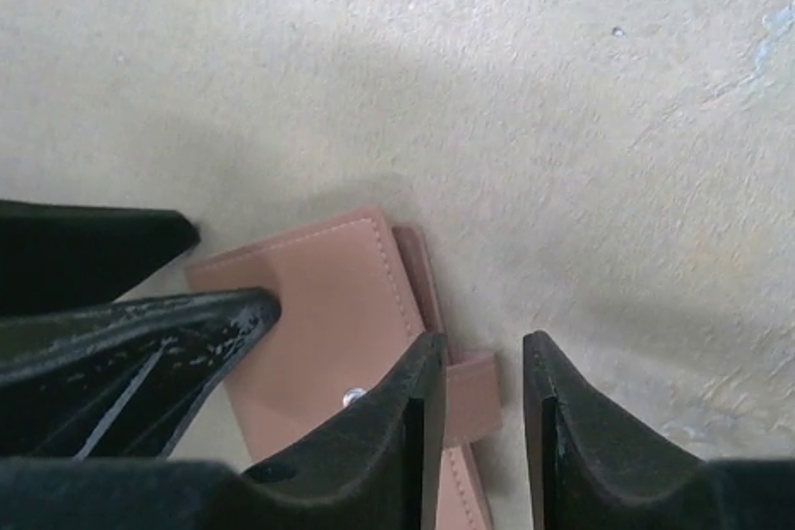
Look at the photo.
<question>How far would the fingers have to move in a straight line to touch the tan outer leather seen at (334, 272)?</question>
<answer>The gap is 0.056 metres.</answer>
